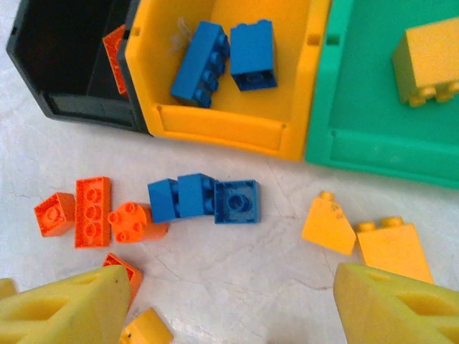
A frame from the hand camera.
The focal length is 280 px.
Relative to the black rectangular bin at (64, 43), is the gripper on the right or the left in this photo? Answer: Right
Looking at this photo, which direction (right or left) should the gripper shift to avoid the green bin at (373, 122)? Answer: Left
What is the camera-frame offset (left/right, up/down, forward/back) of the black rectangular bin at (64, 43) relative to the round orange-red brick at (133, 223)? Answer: 0.082 m left, 0.158 m up and 0.052 m forward
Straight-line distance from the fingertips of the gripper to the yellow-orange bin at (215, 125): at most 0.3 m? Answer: Yep
